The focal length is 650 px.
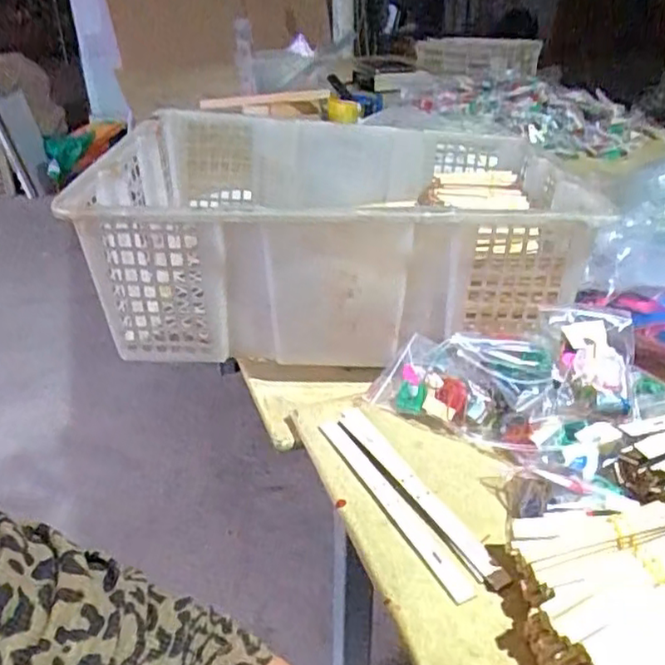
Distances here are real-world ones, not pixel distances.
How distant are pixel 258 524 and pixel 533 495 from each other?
1081 mm

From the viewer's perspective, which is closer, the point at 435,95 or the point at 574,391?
the point at 574,391

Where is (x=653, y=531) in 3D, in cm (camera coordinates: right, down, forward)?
(19.8, 12.2, 39.7)

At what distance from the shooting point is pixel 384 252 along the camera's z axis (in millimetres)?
555

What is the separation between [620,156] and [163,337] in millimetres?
1185

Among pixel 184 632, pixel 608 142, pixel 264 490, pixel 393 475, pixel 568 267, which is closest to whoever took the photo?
pixel 184 632

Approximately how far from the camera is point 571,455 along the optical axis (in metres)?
0.506

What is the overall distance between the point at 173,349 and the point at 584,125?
1.151 meters

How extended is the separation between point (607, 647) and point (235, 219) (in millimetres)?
394

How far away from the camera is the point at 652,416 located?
50.3 cm

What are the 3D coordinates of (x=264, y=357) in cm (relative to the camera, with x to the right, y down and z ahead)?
(-6.7, 2.5, 64.2)

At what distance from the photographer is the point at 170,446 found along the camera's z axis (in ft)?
5.453

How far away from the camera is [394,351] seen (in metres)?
0.625

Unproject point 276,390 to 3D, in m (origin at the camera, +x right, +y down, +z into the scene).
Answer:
(-0.056, 0.058, 0.648)

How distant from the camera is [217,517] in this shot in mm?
1493

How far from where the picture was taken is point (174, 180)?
2.704 feet

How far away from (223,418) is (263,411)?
1.162 m

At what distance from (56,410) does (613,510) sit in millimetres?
1792

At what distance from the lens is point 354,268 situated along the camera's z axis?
569mm

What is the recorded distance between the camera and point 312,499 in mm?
1413

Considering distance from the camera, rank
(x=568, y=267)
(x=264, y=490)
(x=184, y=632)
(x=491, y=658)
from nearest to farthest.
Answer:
(x=184, y=632), (x=491, y=658), (x=568, y=267), (x=264, y=490)

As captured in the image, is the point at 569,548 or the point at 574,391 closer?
the point at 569,548

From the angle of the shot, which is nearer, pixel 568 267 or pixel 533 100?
pixel 568 267
